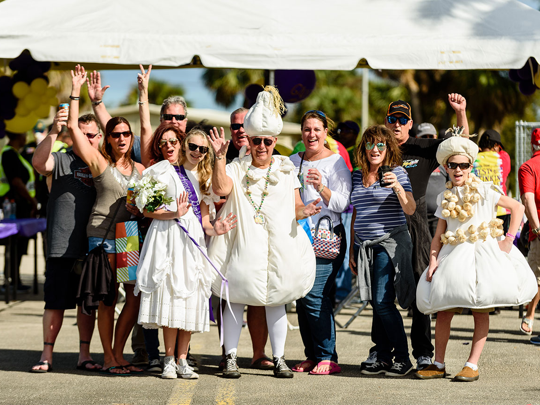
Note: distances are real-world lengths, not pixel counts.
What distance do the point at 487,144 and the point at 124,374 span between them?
255 inches

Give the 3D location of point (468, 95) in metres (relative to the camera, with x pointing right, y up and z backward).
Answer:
(7.23, 3.89, -52.38)

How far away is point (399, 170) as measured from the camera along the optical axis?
11.1 metres

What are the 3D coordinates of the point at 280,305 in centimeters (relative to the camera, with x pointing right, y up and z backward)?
(8, -79, -1109)

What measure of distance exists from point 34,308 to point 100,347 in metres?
5.04

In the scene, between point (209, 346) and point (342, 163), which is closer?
point (342, 163)

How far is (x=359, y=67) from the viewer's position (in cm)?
1657

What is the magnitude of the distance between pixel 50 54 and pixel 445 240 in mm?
5865

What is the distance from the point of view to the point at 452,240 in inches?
418

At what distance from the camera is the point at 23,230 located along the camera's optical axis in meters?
18.6

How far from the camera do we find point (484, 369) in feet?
38.0

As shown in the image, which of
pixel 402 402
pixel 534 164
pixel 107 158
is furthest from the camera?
pixel 534 164

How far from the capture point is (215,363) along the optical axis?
12286 mm

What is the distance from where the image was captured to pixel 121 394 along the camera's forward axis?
992 cm

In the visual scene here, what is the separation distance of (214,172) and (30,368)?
2.43 metres

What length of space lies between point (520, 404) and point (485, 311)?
4.36 feet

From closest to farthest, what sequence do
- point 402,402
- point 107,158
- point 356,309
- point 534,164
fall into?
1. point 402,402
2. point 107,158
3. point 534,164
4. point 356,309

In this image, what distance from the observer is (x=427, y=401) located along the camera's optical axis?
374 inches

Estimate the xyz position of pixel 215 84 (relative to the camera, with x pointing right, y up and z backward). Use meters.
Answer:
(-2.51, 5.44, -66.59)

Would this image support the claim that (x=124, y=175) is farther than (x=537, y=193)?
No

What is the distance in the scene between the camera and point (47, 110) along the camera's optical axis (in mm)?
20559

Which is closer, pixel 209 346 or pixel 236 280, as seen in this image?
pixel 236 280

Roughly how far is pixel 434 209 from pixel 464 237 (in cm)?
533
